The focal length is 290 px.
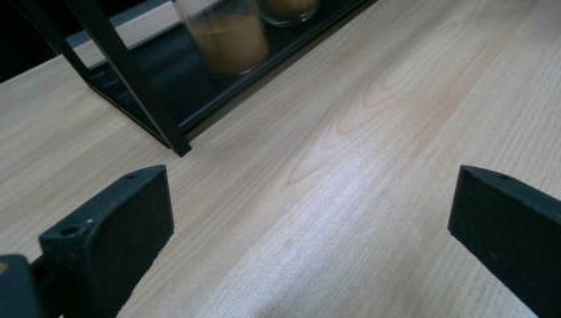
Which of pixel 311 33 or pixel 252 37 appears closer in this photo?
pixel 252 37

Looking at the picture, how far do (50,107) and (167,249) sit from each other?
0.228 meters

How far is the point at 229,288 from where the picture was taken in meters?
0.108

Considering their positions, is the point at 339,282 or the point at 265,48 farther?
the point at 265,48

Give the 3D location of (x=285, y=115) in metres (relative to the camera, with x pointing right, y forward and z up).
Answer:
(0.003, 0.179, 0.027)

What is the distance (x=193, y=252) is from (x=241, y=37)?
0.464 feet

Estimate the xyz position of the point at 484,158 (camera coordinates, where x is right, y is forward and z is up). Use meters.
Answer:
(0.089, 0.123, 0.001)

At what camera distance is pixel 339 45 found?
231 millimetres

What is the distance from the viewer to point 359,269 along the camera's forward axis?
0.102m

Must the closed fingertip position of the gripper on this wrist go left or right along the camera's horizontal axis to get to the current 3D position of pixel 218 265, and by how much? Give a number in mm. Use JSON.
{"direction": "left", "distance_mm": 34}

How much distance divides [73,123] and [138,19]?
28.2cm

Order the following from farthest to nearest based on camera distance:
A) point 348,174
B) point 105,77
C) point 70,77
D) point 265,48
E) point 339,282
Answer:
1. point 70,77
2. point 105,77
3. point 265,48
4. point 348,174
5. point 339,282

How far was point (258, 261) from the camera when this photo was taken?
0.371ft

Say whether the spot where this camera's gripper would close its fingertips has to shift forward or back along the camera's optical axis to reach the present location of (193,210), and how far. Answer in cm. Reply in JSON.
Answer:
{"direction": "forward", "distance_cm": 2.7}

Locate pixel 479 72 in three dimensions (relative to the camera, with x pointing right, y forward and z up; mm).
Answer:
(116, 166, 51)

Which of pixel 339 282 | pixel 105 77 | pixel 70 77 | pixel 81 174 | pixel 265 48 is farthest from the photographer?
pixel 70 77

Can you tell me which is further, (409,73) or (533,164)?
(409,73)

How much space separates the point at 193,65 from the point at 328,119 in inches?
5.17

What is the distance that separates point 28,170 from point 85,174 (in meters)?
0.053

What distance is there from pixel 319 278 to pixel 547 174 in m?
0.098

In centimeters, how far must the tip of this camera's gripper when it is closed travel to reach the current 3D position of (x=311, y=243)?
2.6

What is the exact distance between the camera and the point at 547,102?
13.8cm

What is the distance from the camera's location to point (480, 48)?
0.183 meters

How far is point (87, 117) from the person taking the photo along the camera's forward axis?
0.234 meters

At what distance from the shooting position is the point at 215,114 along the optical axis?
0.196m

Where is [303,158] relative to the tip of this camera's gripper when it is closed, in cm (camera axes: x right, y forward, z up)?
(0.3, 3.5, 0.8)

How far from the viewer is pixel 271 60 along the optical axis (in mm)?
209
